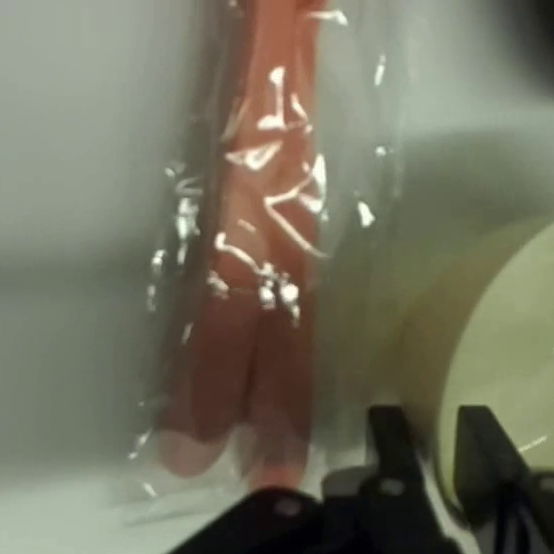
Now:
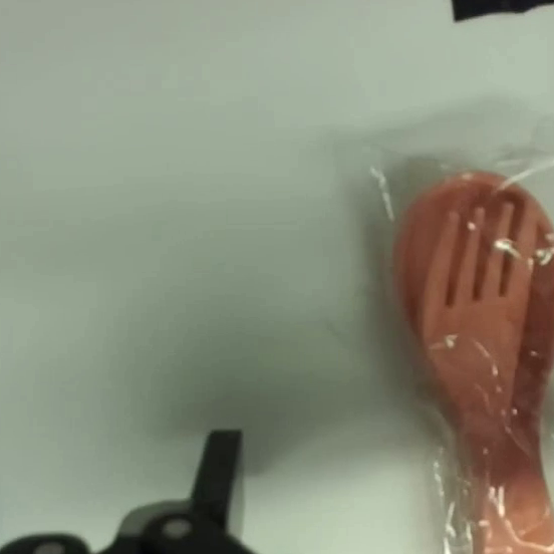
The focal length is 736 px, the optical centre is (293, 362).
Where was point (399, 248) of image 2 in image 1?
out of view
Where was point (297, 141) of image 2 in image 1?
out of view
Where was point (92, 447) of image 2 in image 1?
out of view
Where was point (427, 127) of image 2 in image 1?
out of view
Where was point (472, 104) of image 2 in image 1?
out of view
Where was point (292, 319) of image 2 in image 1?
out of view
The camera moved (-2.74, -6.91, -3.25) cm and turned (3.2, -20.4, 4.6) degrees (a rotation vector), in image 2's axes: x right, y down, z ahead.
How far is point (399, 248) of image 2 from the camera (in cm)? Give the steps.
Same point in image 1: out of view, so can't triangulate
Depth by eye ≈ 16.6 cm
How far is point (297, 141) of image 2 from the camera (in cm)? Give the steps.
Same point in image 1: out of view, so can't triangulate
Depth by eye ≈ 16.0 cm
